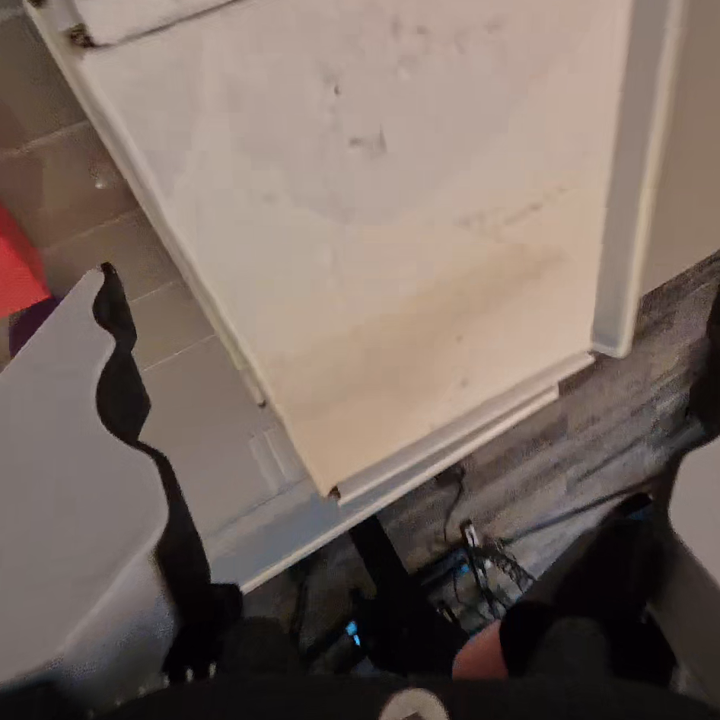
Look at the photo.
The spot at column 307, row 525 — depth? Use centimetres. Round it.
It's about 23 centimeters away.
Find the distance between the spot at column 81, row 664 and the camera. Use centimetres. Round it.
Roughly 6 centimeters from the viewpoint.
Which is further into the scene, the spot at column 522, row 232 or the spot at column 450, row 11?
Looks like the spot at column 522, row 232.
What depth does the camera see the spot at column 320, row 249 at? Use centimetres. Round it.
Close to 13 centimeters.
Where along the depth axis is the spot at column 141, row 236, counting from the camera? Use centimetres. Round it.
Roughly 23 centimeters from the viewpoint.
